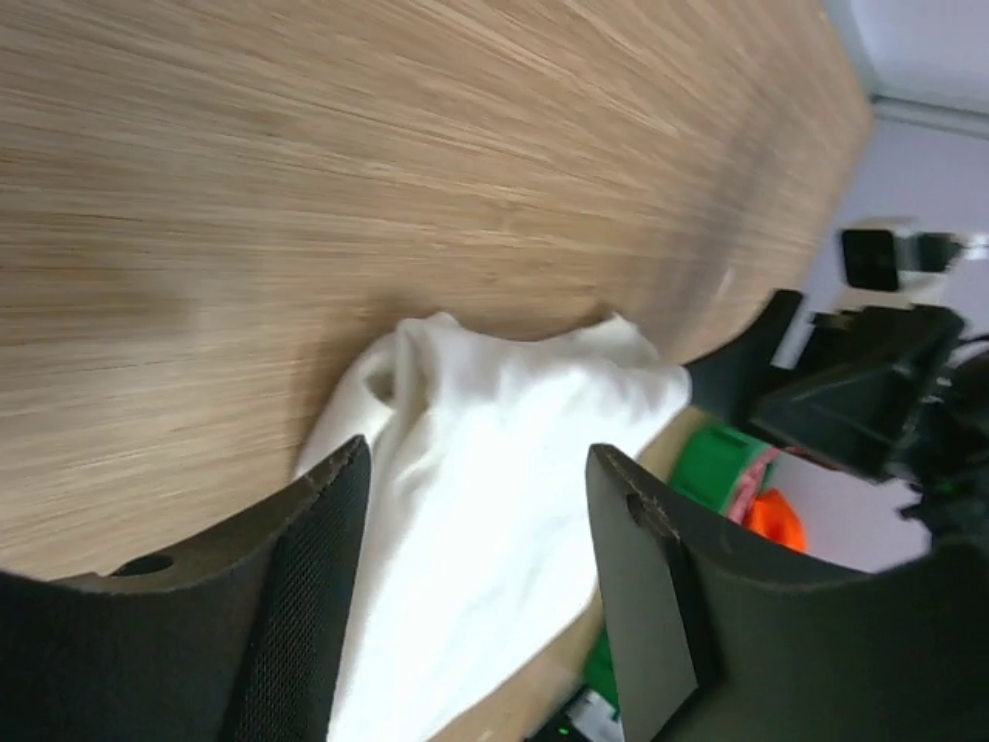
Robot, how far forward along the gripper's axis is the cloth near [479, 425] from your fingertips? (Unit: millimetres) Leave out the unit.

37

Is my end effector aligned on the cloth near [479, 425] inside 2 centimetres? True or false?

False

